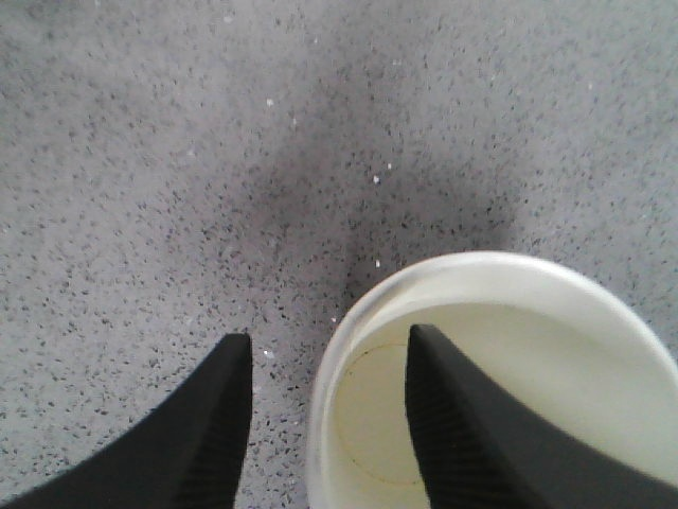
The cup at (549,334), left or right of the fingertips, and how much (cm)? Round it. 6 cm right, roughly.
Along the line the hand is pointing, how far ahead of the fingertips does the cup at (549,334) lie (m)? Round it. Estimated 0.03 m.
